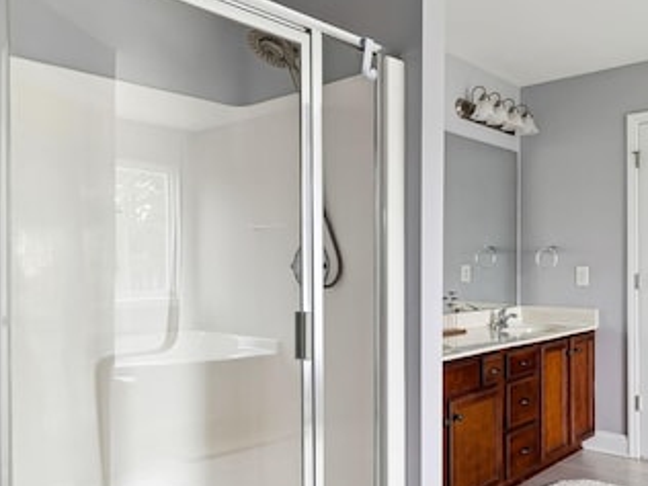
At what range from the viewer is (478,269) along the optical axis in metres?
3.75

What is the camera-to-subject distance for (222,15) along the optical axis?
1.66 m

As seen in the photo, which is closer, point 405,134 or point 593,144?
point 405,134

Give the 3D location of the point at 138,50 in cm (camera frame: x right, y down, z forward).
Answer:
(-54, -56, 183)

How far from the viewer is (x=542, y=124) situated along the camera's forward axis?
162 inches

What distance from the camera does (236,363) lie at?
2.03 metres

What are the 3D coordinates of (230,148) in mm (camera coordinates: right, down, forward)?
(-297, -307, 2006)

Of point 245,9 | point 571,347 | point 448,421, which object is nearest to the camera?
point 245,9

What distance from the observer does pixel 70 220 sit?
181 cm

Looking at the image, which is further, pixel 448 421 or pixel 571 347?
pixel 571 347

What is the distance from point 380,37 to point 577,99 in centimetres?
247

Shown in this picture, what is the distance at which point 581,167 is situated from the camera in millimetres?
3921

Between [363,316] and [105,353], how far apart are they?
2.66 feet

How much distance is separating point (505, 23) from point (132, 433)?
2.67 metres

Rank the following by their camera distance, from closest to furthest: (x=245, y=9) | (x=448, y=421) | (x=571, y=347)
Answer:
(x=245, y=9), (x=448, y=421), (x=571, y=347)

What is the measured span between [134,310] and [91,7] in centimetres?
86

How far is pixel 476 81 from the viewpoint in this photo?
382cm

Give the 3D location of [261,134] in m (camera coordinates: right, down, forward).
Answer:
(-0.19, -0.35, 1.98)

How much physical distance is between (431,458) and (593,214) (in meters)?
2.57

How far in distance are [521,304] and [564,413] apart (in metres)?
0.93

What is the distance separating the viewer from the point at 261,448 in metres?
2.02

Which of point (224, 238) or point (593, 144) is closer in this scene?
point (224, 238)

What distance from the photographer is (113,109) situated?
1923 millimetres
